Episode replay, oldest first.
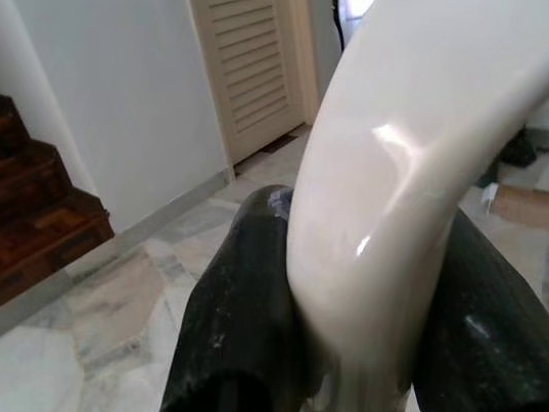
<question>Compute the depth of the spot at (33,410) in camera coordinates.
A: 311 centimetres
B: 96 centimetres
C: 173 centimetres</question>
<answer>B: 96 centimetres</answer>
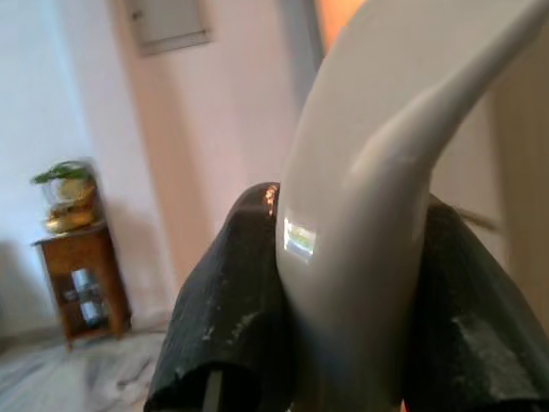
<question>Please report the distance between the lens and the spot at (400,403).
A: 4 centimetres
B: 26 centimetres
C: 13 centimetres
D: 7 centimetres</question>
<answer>D: 7 centimetres</answer>
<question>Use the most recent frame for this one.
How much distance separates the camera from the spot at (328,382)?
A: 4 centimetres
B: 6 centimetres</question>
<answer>B: 6 centimetres</answer>
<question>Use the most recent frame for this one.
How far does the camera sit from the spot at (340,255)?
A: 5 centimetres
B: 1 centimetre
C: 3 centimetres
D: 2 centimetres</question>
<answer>A: 5 centimetres</answer>
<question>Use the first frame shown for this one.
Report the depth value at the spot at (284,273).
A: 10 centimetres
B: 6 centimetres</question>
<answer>B: 6 centimetres</answer>
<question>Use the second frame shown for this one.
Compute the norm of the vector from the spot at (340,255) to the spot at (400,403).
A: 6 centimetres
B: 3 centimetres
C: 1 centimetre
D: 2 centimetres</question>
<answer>B: 3 centimetres</answer>
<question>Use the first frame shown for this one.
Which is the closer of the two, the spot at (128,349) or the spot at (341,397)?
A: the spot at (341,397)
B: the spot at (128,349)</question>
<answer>A: the spot at (341,397)</answer>
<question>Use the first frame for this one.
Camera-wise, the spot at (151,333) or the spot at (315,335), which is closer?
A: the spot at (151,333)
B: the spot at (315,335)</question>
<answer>B: the spot at (315,335)</answer>
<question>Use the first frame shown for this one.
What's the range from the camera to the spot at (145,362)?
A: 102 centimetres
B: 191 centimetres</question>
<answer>A: 102 centimetres</answer>
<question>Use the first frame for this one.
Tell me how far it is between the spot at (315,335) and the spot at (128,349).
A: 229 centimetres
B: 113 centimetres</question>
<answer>B: 113 centimetres</answer>
